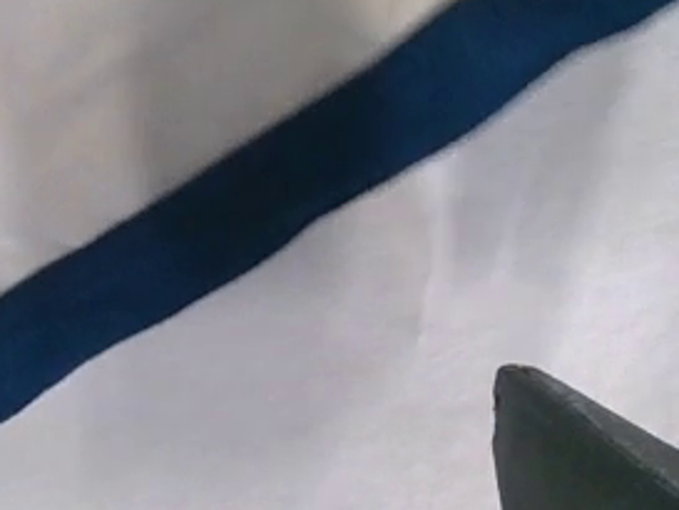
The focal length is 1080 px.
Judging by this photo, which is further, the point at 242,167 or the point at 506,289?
the point at 506,289

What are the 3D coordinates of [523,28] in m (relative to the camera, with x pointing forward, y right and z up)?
(0.137, 0.023, 0.029)

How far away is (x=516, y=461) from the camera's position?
0.456ft

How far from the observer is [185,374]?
0.163 meters

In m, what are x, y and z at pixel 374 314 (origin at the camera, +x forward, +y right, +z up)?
(0.167, 0.005, -0.009)

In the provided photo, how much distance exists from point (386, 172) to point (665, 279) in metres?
0.060

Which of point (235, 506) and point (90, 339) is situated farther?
point (235, 506)

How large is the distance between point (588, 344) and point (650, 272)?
17 mm

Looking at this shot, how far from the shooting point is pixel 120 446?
0.170 metres

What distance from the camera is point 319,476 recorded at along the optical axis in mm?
191

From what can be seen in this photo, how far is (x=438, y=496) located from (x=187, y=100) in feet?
0.347

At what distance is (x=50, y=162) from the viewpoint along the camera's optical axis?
0.424 feet

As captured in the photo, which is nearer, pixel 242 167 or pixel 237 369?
pixel 242 167

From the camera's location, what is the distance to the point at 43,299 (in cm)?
14.5

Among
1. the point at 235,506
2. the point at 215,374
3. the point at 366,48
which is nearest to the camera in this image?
the point at 366,48

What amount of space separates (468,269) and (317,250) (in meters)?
0.026

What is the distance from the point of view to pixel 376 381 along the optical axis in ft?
0.583

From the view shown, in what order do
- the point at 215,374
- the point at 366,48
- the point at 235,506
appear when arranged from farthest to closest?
the point at 235,506, the point at 215,374, the point at 366,48

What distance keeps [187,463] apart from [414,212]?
58 millimetres

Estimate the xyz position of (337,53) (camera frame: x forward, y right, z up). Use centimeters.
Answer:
(13.2, -0.1, 2.5)

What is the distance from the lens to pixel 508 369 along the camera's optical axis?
14.6cm

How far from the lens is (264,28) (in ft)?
0.413

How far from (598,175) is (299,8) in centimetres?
5.8
